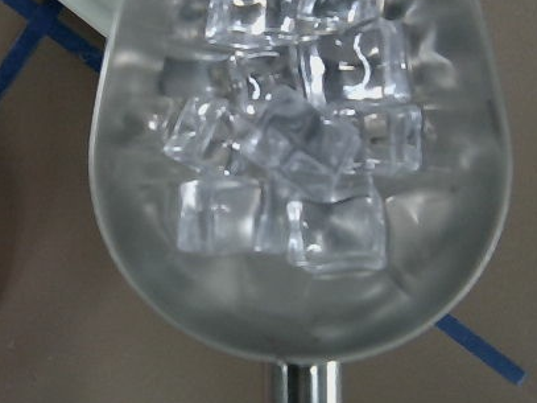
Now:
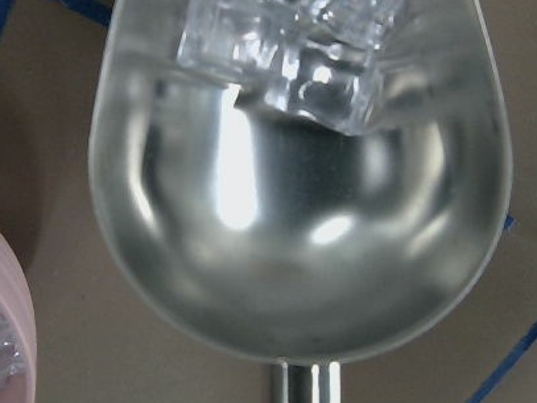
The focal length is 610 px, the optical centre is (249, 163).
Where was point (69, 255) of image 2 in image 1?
[28, 326]
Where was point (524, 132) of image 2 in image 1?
out of view
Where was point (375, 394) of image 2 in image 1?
out of view
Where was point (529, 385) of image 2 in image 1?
out of view
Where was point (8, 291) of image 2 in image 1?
out of view
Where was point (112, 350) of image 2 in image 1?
out of view
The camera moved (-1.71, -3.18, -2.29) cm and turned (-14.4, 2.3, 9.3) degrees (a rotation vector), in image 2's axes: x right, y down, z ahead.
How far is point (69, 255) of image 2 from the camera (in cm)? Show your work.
Match in image 1: (28, 326)
Lens distortion: small
With the camera's turn undone = (28, 326) rotated by (14.4, -2.3, -9.3) degrees = (26, 205)
Shift in y = 205 - 255 = -50 px
Pixels from centre = 205 - 163 = 42 px
Depth = (focal length · move down - pixels from centre · move ahead) / shift = (610 · (-3.18) - 42 · (-2.29)) / (-50) = (-1939.8 - (-96.18)) / (-50) = -1843.62 / (-50) = 36.9 cm
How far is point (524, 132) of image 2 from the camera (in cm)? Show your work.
Match in image 1: out of view, so can't triangulate
Depth ≈ 36.1 cm
